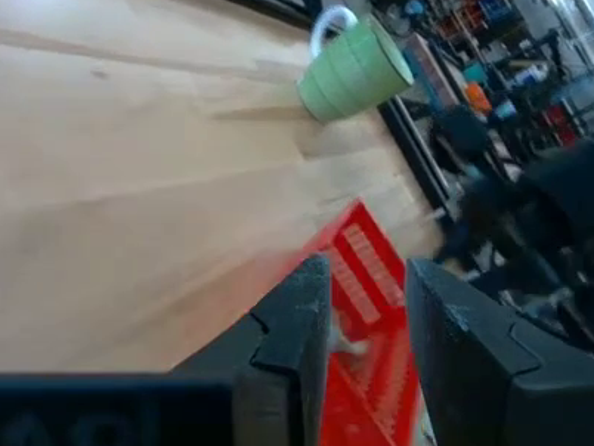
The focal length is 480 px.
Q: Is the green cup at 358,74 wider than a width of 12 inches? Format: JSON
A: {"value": false}
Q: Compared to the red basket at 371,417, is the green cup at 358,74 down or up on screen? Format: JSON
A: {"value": "up"}
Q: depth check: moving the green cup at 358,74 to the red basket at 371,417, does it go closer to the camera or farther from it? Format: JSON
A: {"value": "closer"}
